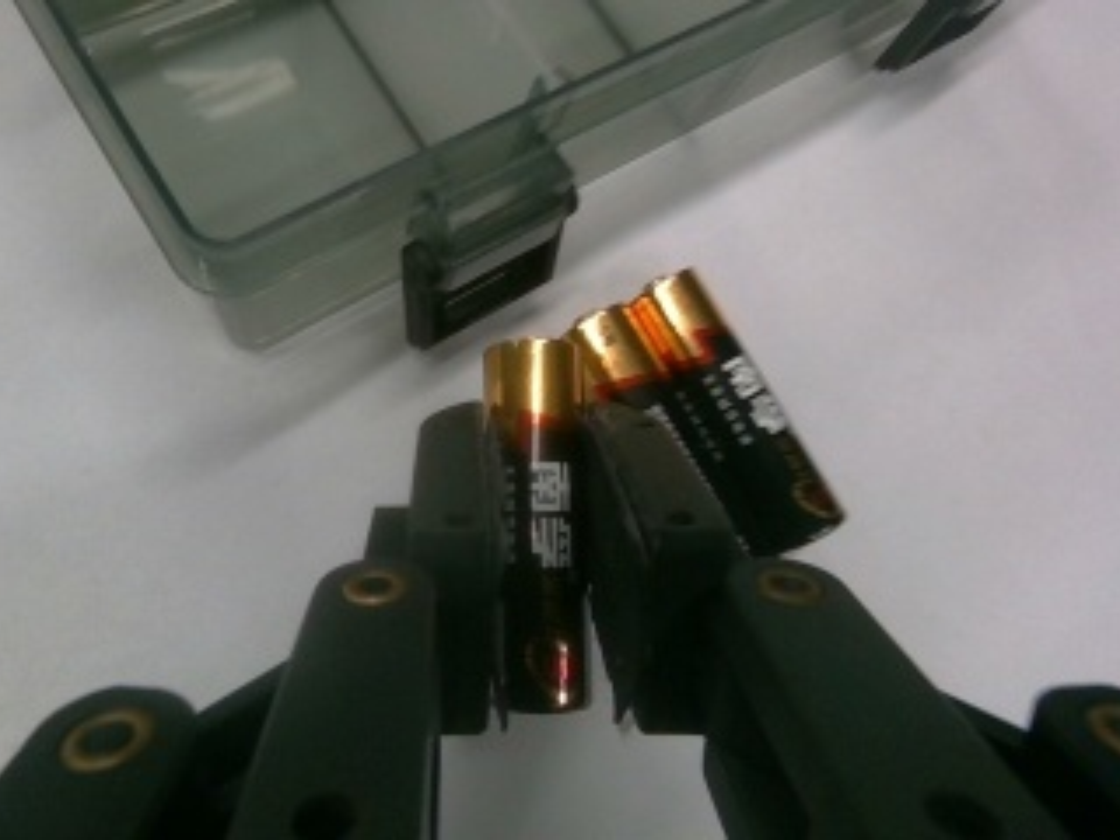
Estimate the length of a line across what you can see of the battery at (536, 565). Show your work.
Physical size ~ 4.6 cm
Edges: (530, 340), (540, 711)
Size in pixels = sqrt((540 - 530)**2 + (711 - 340)**2) = 371 px
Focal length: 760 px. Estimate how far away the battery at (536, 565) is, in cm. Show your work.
Depth = focal length * physical size / size in pixels = 760 * 4.6 / 371 = 9.4 cm
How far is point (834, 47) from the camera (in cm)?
15.1
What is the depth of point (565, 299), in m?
0.137
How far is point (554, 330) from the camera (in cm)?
13.5
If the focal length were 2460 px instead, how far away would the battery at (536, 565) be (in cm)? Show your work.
Depth = focal length * physical size / size in pixels = 2460 * 4.6 / 371 = 30.5 cm
